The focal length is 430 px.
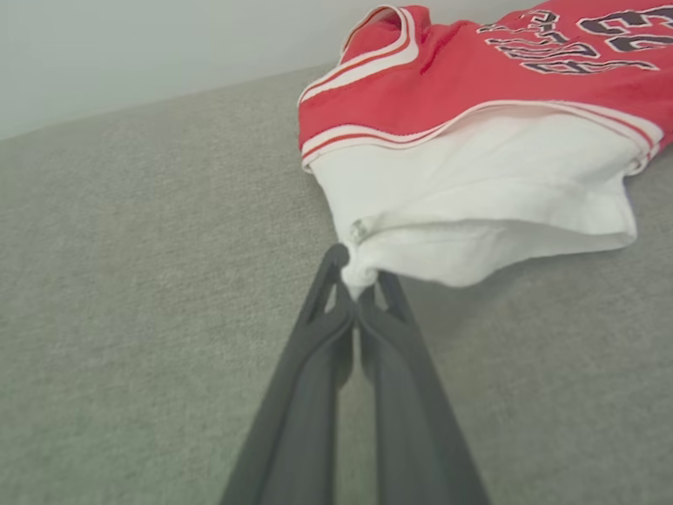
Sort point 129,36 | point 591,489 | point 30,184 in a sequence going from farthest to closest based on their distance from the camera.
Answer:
point 129,36 → point 30,184 → point 591,489

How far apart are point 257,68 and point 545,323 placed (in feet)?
1.532

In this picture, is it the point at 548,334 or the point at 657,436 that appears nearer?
the point at 657,436

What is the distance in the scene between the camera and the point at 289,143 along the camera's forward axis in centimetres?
26.2

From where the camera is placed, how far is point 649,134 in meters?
0.177

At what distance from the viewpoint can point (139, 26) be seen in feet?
1.523

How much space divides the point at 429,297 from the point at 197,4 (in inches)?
17.44

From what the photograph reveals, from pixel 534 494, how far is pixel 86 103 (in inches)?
23.34

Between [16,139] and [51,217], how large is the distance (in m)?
0.150

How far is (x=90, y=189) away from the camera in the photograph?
269 millimetres

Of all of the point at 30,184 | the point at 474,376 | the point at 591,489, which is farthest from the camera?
the point at 30,184

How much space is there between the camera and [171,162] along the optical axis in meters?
0.274

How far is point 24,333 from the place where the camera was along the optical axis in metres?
0.199

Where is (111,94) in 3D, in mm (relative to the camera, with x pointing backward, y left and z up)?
(-517, 268, 190)

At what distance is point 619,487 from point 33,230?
0.298 m

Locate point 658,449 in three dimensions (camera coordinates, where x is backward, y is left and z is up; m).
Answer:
(-0.124, -0.099, -0.061)

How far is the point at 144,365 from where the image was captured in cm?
17.6

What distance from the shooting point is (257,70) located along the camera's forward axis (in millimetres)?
511

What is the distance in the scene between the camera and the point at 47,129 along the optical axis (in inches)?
14.09

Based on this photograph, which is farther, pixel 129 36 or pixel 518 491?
pixel 129 36

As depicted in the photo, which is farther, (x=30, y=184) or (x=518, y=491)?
(x=30, y=184)

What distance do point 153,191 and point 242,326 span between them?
0.119m

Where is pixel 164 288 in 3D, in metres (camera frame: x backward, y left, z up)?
(-0.200, 0.077, -0.016)
